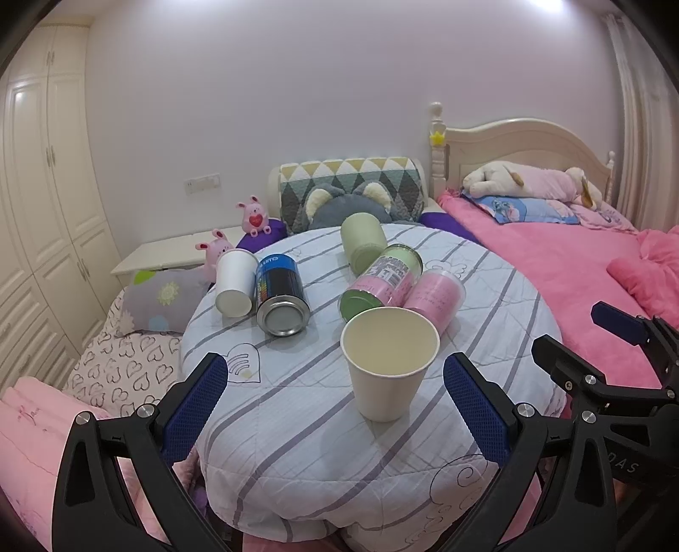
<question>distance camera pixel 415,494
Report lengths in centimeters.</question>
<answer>Pixel 415,494 sits about 15.0 cm away.</answer>
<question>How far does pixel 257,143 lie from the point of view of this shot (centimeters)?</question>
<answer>The camera is 118.7 cm from pixel 257,143.</answer>
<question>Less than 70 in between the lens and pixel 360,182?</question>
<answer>Yes</answer>
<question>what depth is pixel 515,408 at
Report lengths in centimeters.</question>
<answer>About 6.4 cm from the camera.</answer>
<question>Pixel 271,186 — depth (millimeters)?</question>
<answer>Close to 1158 mm.</answer>
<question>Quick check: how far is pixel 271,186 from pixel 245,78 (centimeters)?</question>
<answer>Estimated: 62.1 cm.</answer>
